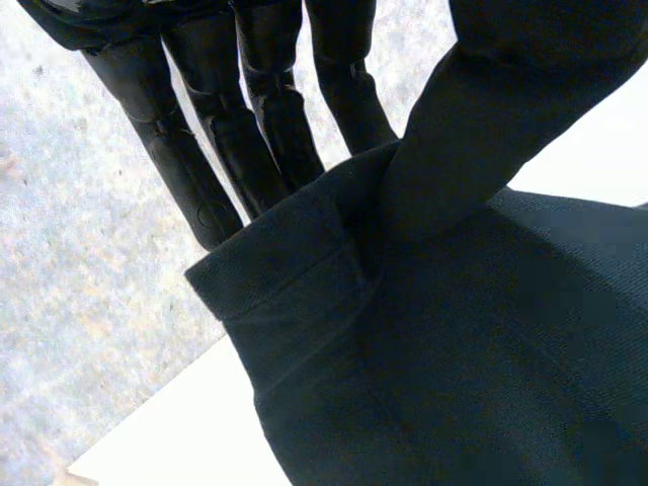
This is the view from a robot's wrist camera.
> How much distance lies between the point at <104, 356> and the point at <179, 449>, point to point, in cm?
Close to 24.3 centimeters.
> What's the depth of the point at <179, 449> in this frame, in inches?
It's 18.4 inches away.
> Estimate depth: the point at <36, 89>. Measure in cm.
Roughly 56.0 centimeters from the viewpoint.
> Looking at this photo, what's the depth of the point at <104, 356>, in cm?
Estimated at 62.2 centimeters.
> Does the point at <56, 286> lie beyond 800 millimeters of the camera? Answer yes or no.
no
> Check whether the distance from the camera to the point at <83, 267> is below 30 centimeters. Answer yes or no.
no
